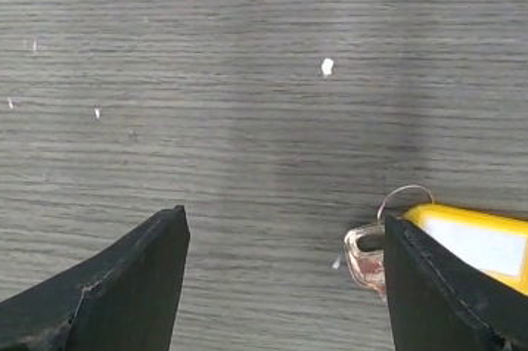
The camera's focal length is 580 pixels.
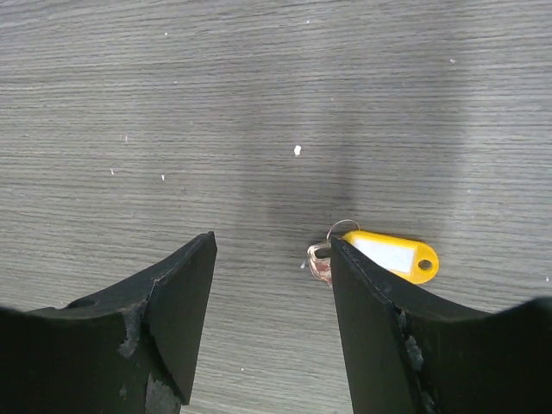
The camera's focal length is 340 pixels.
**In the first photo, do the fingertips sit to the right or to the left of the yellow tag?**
left

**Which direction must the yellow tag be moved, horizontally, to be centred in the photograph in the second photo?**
left

